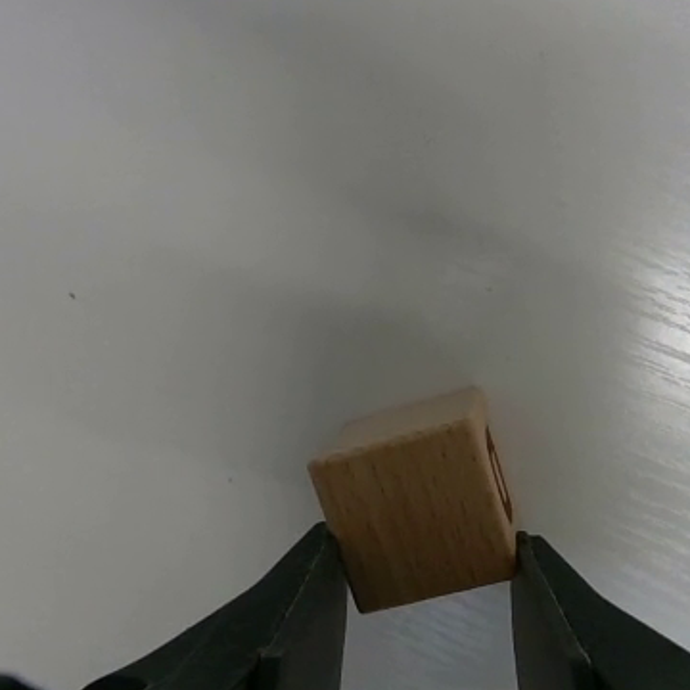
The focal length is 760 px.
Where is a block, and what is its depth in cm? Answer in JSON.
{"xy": [411, 487], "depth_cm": 13.0}
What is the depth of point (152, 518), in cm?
16.8
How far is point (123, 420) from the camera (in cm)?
16.3
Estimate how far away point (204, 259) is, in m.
0.151
